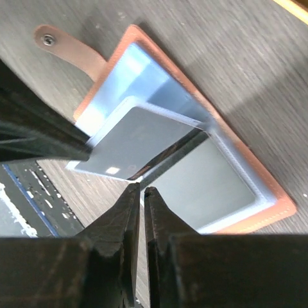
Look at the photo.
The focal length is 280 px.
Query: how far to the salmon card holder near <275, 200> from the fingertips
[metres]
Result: 0.092
